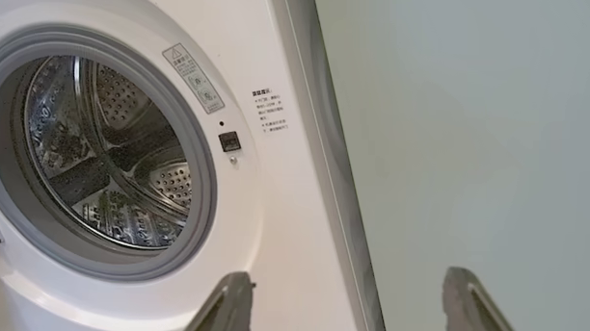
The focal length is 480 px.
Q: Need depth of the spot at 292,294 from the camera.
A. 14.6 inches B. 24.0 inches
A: B. 24.0 inches
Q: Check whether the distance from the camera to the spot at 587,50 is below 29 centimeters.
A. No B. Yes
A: A. No
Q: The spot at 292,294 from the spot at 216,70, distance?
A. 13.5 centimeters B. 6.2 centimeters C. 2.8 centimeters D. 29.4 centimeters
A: D. 29.4 centimeters
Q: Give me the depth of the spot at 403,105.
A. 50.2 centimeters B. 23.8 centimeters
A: A. 50.2 centimeters
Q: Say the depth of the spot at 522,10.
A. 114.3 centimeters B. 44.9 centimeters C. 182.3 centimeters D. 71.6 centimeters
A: B. 44.9 centimeters
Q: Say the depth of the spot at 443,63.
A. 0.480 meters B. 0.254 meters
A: A. 0.480 meters
